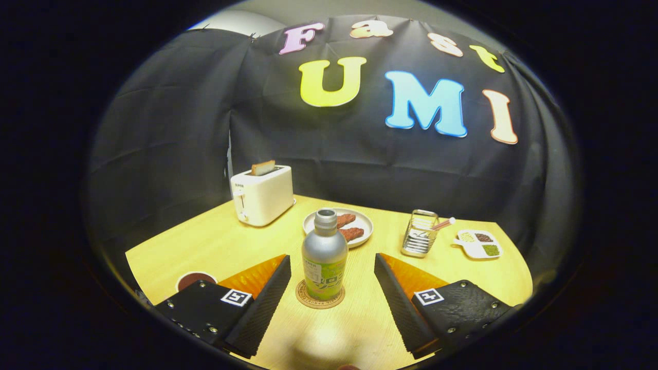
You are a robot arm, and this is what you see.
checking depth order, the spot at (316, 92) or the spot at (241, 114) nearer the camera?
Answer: spot at (316, 92)
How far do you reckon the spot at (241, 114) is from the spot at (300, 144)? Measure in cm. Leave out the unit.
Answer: 51.3
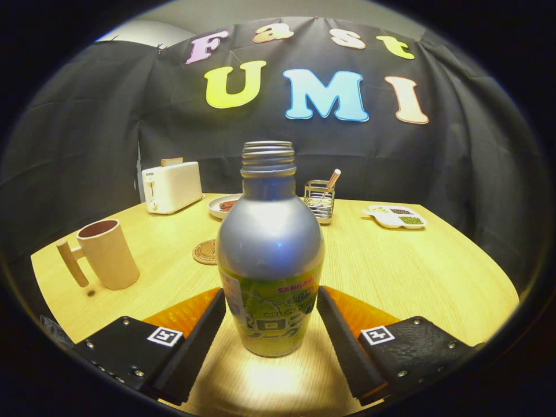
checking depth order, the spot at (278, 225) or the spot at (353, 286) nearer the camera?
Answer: spot at (278, 225)
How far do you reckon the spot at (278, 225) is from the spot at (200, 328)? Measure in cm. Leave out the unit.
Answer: 8.0
